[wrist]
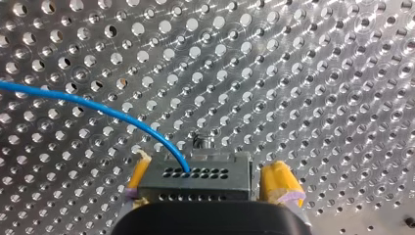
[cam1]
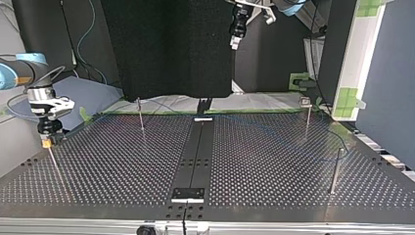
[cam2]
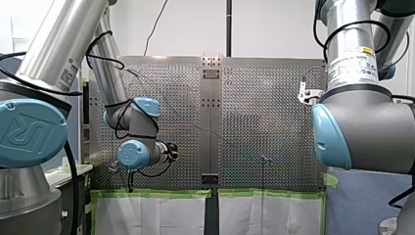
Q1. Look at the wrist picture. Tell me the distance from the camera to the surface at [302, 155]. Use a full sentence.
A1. The scene depth at the surface at [302, 155] is 10.8 inches.

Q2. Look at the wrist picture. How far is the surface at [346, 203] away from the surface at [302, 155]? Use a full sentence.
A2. Measured in 3D, the distance from the surface at [346, 203] to the surface at [302, 155] is 3.1 inches.

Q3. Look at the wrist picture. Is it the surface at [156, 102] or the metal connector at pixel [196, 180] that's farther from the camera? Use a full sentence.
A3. In terms of distance to the camera, between the surface at [156, 102] and the metal connector at pixel [196, 180] the larger belongs to the surface at [156, 102].

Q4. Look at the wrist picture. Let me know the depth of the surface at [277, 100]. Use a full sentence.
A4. From the lens, the surface at [277, 100] is about 9.8 inches away.

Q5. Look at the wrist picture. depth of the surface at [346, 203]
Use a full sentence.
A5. The surface at [346, 203] sits 11.8 inches from the camera.

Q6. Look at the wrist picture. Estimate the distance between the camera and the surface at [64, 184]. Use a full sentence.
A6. The scene depth at the surface at [64, 184] is 10.9 inches.

